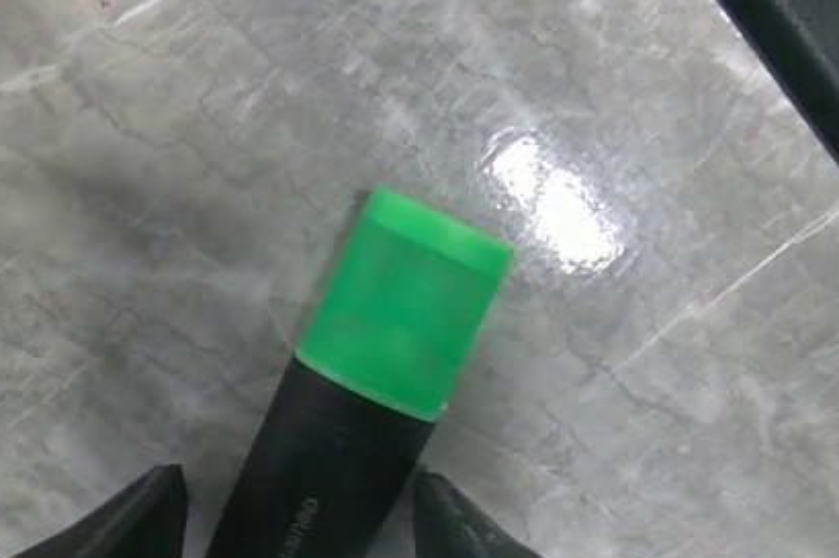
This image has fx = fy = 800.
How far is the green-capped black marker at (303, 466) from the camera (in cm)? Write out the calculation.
Physical size ≈ 2.7 cm
Opposite edges: (251, 443), (394, 506)
Size in pixels = √((394 − 251)² + (506 − 443)²) = 156 px
Distance = focal length × physical size ÷ size in pixels = 800 × 2.7 ÷ 156 = 13.8 cm
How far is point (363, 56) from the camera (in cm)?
13.8
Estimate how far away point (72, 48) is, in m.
0.138
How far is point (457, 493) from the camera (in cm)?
13.1
